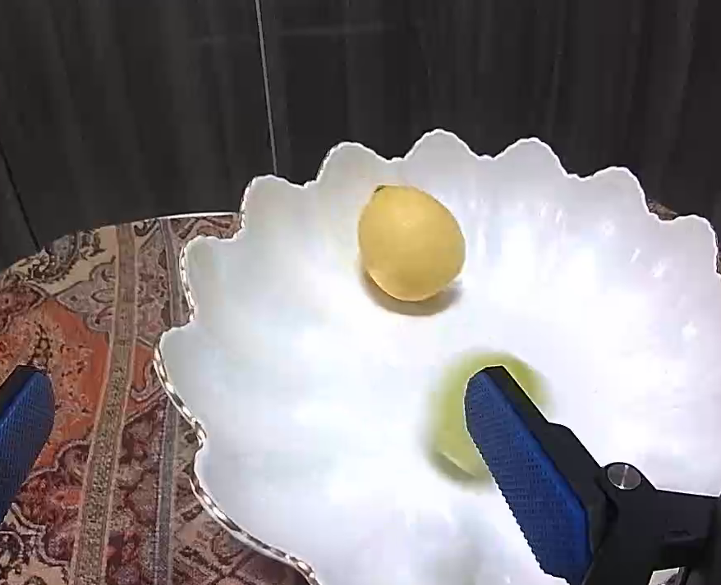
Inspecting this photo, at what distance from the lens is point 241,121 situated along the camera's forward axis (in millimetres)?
630

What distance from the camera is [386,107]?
26.19 inches

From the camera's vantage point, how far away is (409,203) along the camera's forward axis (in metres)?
0.253

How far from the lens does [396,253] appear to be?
0.252m

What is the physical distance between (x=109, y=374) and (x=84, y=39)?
0.491 meters

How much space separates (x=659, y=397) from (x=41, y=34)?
28.12 inches

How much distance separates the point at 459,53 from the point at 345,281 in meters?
0.495

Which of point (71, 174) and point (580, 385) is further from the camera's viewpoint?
point (71, 174)

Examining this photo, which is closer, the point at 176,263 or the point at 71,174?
the point at 176,263

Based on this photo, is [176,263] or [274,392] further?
[176,263]

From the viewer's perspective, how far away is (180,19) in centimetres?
52.2

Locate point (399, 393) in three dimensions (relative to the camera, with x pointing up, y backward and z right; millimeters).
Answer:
(-49, -242, 20)

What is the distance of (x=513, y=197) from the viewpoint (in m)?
0.304

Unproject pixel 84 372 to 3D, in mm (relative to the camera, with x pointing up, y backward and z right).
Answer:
(-47, -241, -145)

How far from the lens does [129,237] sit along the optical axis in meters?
0.332

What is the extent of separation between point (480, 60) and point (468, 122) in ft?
0.316

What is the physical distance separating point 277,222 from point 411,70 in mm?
468

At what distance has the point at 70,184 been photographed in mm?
627

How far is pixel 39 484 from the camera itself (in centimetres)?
18.7

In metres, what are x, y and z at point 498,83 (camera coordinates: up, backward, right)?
(0.294, -0.675, 0.211)

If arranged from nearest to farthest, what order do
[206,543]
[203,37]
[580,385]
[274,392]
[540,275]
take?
1. [206,543]
2. [274,392]
3. [580,385]
4. [540,275]
5. [203,37]

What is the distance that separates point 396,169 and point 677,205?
0.399 meters

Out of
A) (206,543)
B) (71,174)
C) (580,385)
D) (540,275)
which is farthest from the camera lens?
(71,174)
